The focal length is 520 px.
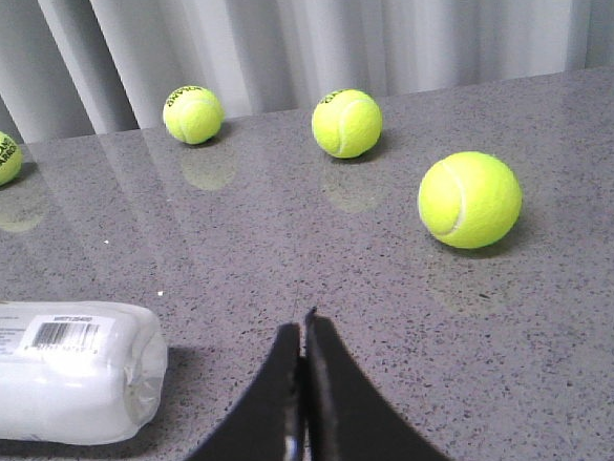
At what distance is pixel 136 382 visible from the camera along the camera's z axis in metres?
0.281

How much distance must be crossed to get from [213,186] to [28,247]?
0.181m

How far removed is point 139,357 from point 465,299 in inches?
7.83

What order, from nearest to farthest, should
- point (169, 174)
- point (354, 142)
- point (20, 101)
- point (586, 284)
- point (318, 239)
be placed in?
point (586, 284) → point (318, 239) → point (354, 142) → point (169, 174) → point (20, 101)

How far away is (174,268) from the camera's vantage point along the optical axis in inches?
16.39

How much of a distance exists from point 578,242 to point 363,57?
379 mm

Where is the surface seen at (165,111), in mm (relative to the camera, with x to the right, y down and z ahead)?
(-162, -136, 588)

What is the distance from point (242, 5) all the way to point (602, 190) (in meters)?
0.436

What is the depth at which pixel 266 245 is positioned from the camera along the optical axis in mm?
419

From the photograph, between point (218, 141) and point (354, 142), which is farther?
point (218, 141)

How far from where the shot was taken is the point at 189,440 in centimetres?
28.4

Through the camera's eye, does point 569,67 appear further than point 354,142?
Yes

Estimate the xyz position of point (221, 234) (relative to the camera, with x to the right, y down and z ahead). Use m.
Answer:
(-0.073, 0.004, 0.443)

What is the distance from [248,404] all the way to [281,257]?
321mm

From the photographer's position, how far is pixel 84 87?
678 mm

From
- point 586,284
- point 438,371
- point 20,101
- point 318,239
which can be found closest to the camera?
point 438,371

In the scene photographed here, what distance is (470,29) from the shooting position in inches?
23.95

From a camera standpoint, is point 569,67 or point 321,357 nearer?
point 321,357

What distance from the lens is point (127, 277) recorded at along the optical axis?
1.369ft

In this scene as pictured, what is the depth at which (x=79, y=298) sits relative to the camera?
1.331 ft

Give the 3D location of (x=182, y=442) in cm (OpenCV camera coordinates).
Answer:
(-6.8, 11.5, 28.4)

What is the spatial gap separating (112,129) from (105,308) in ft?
1.636

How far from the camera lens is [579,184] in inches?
16.17
